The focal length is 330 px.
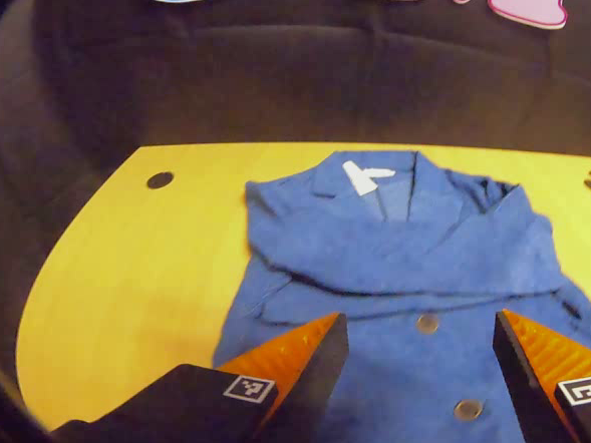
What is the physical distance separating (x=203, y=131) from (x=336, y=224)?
345 mm

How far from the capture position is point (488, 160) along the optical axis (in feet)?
1.593

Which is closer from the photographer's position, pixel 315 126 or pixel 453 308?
pixel 453 308

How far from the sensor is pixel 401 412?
0.210 meters

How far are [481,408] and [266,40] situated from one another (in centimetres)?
57.0

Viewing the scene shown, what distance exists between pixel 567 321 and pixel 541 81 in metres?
0.439

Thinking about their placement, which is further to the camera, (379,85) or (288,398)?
(379,85)

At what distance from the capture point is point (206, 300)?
0.340 meters

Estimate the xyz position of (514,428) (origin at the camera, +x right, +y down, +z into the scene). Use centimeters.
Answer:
(15.3, 20.5, 16.7)

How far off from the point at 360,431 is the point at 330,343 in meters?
0.155

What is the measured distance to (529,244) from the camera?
12.02 inches

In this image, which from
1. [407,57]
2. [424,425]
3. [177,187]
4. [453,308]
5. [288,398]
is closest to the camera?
[288,398]

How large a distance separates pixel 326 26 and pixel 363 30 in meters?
0.055

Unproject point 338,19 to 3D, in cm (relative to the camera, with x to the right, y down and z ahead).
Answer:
(3.0, -32.2, 37.4)

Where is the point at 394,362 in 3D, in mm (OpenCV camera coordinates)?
(76, 142, 248)

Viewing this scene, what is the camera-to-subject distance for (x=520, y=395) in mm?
74

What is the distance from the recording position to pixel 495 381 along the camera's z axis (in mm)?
211

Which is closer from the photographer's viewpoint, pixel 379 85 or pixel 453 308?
pixel 453 308

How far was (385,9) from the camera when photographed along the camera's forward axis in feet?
1.140

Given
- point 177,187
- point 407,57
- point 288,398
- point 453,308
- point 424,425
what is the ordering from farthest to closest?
point 177,187 > point 407,57 > point 453,308 > point 424,425 > point 288,398

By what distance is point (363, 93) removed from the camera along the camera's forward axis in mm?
467

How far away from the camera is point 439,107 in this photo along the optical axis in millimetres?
455

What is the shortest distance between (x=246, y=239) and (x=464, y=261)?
271mm
